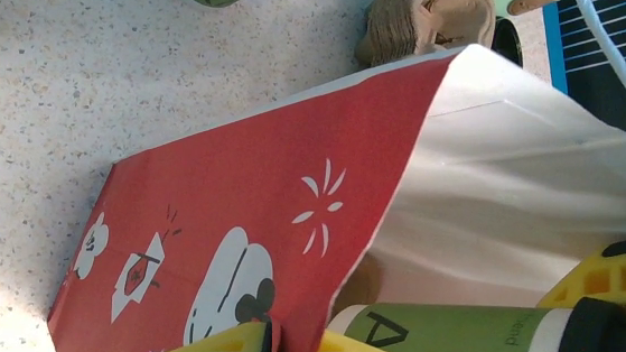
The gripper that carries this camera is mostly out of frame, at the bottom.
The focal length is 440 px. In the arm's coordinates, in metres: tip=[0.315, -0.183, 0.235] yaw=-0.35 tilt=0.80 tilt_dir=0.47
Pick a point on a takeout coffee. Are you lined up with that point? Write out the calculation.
Takeout coffee: at (451, 348)
Where the gripper would land if it went straight down: (217, 319)
Gap right in the picture: about 0.087 m
Gap up in the picture: about -0.018 m
Picture right, in the arm's axes = (cos(yaw), sin(yaw)) = (cos(-0.35), sin(-0.35)) = (0.939, -0.343)
Picture up, in the arm's axes = (-sin(yaw), cos(yaw)) = (0.343, 0.939)
Move = gap right * picture right + gap up * picture up = 0.087 * (0.939, -0.343) + (-0.018) * (0.343, 0.939) = (0.076, -0.047) m
Goal = tip + move = (0.315, -0.183) + (0.076, -0.047) = (0.391, -0.230) m
Distance to move = sqrt(0.076^2 + (-0.047)^2) = 0.089 m
Lined up (within 0.02 m)? 0.089 >= 0.02, so no
